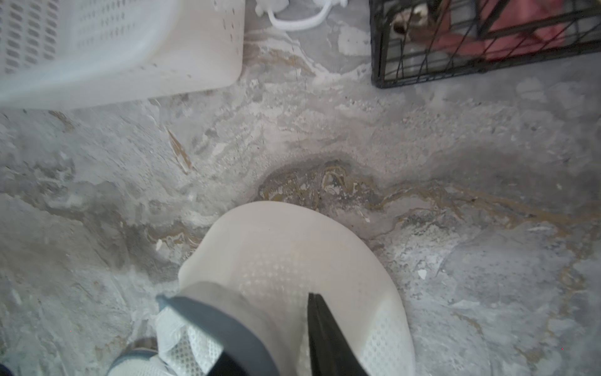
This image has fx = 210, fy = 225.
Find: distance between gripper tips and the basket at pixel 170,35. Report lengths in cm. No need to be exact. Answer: 13 cm
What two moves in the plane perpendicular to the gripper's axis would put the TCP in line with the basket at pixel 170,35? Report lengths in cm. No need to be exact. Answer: left by 5 cm, then up by 10 cm
